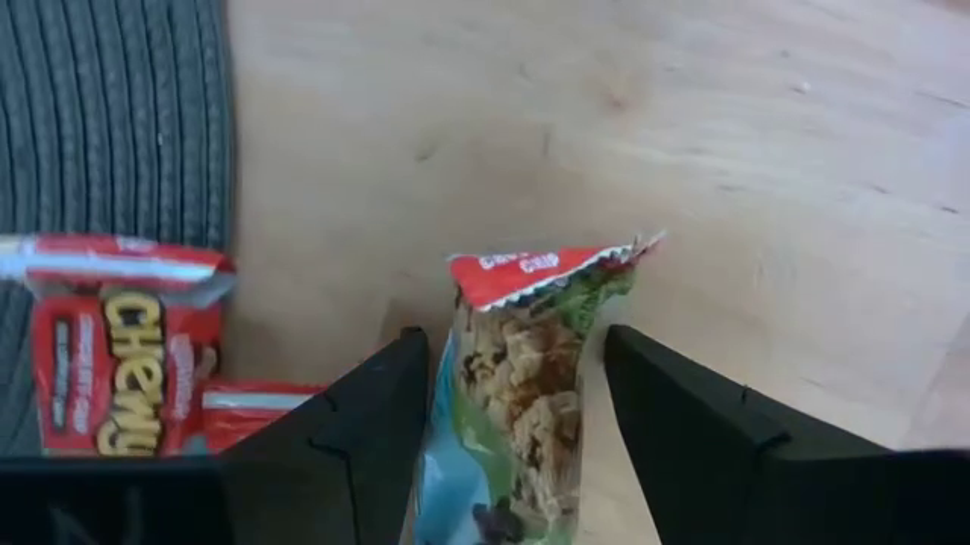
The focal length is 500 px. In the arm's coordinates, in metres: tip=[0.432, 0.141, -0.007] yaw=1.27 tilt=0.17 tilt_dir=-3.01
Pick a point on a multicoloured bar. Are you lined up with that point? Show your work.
Multicoloured bar: at (522, 377)
Where the gripper would land: (530, 352)
Gap right in the picture ≈ -0.002 m
Gap up in the picture ≈ 0.004 m
Picture right, in the arm's axes = (cos(yaw), sin(yaw)) = (cos(1.27), sin(1.27)) = (0.296, 0.955)
Picture up, in the arm's axes = (-sin(yaw), cos(yaw)) = (-0.955, 0.296)
Move = gap right · picture right + gap up · picture up = -0.002 · (0.296, 0.955) + 0.004 · (-0.955, 0.296) = (-0.004, -0.001) m
New position = tip + move = (0.432, 0.141) + (-0.004, -0.001) = (0.428, 0.140) m
Length of the move = √((-0.004)² + (-0.001)²) = 0.004 m
Lined up (within 0.02 m)? 0.004 < 0.02, so yes
